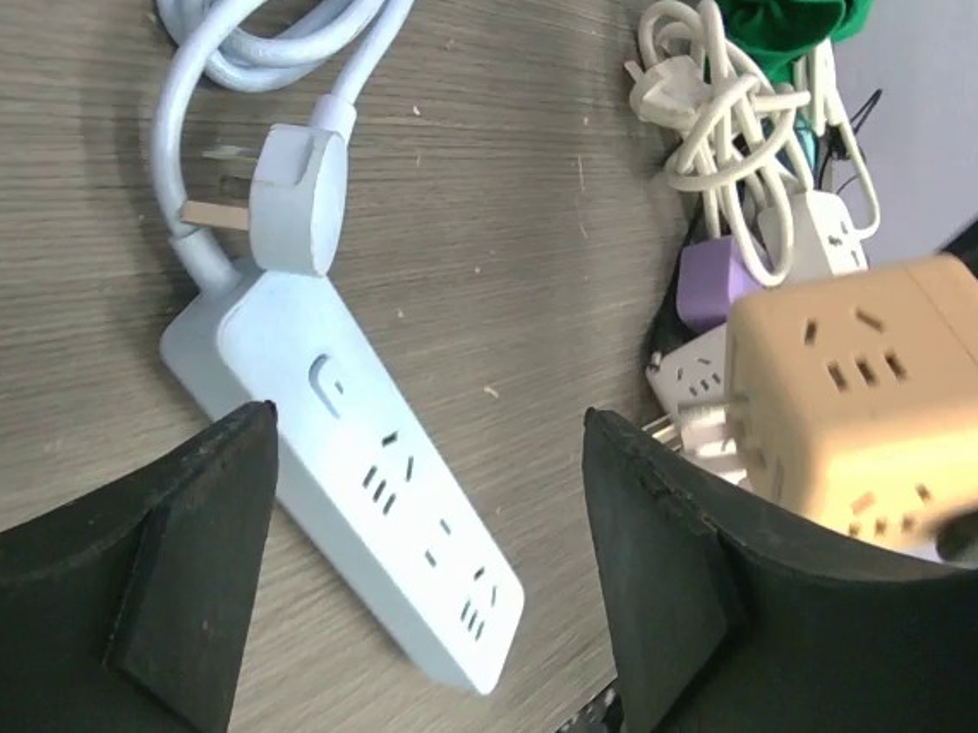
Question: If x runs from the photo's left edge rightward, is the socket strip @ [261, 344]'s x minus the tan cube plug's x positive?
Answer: No

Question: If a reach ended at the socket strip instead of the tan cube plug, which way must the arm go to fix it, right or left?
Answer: Right

